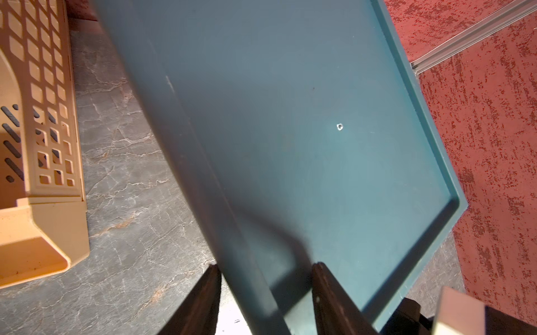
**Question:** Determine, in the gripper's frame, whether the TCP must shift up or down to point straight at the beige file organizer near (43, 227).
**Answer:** down

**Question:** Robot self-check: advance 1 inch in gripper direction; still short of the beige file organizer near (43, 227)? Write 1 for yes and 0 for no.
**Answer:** 1

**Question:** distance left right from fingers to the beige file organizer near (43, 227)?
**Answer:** left 7.5 inches

